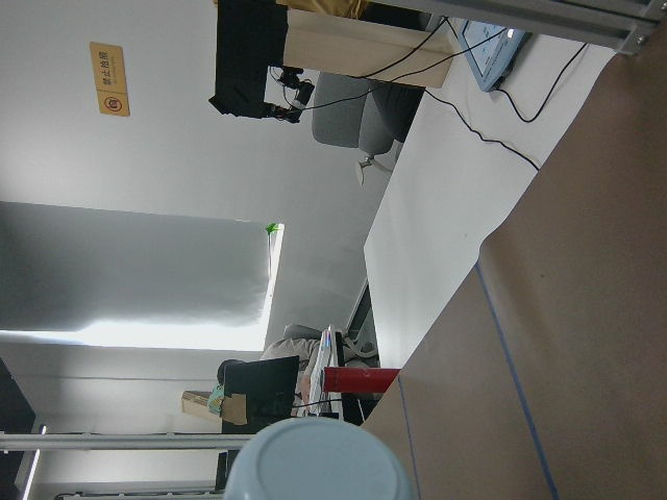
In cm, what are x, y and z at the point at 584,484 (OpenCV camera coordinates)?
(26.1, 24.8, 50.3)

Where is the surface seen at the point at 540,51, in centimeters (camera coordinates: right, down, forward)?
(34.4, -33.0, 80.6)

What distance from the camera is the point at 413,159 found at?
53.11 inches

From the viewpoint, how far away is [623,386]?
0.463 meters

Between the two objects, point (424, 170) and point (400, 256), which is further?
point (400, 256)

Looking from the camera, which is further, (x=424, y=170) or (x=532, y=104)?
(x=424, y=170)

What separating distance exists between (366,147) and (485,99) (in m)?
1.444

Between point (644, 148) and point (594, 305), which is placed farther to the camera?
point (594, 305)

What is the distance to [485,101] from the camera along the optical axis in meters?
0.978

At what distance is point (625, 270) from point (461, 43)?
734mm

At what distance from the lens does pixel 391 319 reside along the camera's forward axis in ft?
4.675

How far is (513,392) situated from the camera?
2.095 feet

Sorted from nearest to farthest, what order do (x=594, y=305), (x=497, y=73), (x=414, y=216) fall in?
1. (x=594, y=305)
2. (x=497, y=73)
3. (x=414, y=216)

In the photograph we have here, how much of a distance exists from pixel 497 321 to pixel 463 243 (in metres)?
0.359

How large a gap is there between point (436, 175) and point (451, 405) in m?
0.589

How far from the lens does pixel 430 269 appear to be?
1.178 m

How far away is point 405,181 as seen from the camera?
1393 millimetres

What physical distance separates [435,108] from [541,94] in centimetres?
45.1

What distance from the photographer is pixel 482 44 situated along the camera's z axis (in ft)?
3.112

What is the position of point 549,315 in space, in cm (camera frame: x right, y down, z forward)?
(25.7, 8.0, 57.6)

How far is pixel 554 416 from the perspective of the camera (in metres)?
0.556

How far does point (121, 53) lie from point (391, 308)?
6.382 ft

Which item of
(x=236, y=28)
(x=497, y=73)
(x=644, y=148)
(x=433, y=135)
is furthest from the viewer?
(x=433, y=135)
